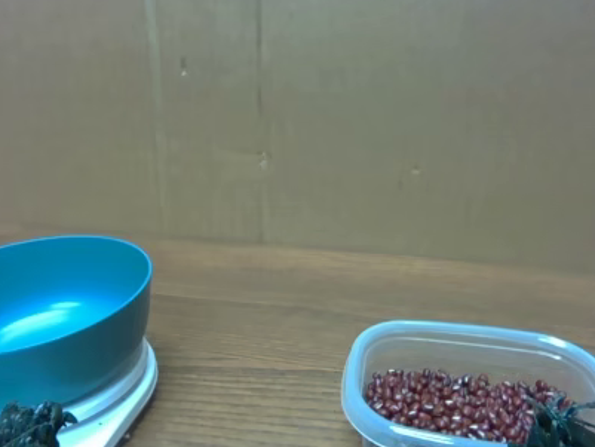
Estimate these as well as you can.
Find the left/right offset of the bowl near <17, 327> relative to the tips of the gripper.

left 22.9 cm

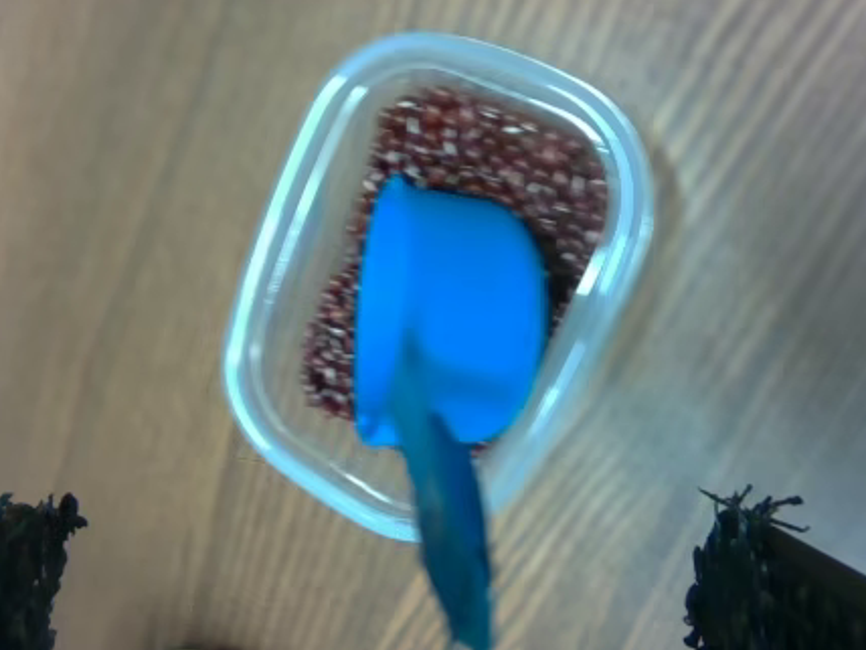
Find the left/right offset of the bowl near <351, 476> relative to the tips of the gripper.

left 1.4 cm

